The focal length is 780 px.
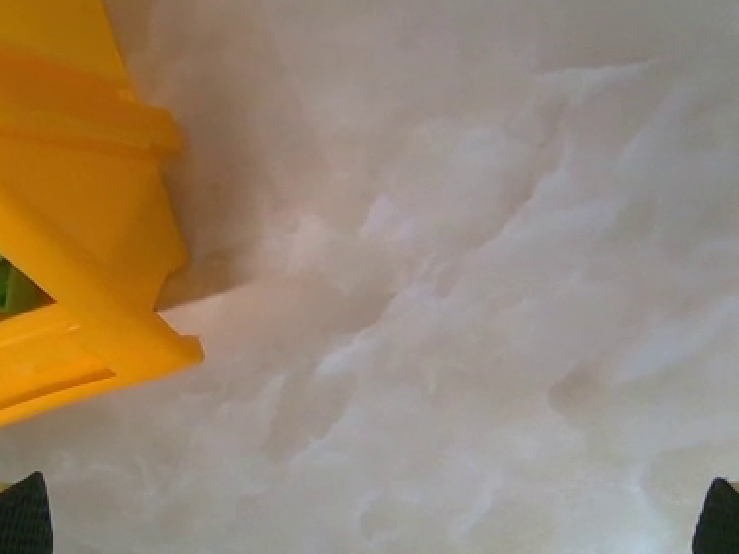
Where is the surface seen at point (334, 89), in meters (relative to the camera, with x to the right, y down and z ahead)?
(-0.008, -0.044, 0.181)

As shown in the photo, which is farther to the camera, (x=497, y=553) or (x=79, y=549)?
(x=79, y=549)

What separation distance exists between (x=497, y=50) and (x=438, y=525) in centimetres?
10.7

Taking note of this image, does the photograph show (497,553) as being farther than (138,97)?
No

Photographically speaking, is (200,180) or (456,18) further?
(200,180)

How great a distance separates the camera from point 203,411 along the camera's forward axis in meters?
0.198

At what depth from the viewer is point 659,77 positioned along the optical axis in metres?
0.157

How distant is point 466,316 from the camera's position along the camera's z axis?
174 millimetres

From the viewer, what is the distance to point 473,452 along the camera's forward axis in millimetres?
176

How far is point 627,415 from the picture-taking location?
16.4 cm

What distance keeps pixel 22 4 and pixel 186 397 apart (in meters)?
0.100

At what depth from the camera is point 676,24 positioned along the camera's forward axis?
6.11 inches

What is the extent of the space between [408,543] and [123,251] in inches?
3.64

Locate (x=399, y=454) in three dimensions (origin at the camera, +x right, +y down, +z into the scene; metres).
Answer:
(0.007, 0.041, 0.182)

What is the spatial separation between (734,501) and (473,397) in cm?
9.0

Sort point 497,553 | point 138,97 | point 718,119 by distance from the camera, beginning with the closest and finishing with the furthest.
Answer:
1. point 718,119
2. point 497,553
3. point 138,97

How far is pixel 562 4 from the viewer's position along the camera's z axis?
16.2 centimetres

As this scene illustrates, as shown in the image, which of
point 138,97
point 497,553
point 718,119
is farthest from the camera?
point 138,97

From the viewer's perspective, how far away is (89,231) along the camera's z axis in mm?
153

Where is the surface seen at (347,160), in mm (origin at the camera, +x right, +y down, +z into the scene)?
(-5, -27, 181)

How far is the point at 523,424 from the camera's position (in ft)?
0.563

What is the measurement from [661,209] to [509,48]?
4.7 cm

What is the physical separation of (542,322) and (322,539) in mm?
75
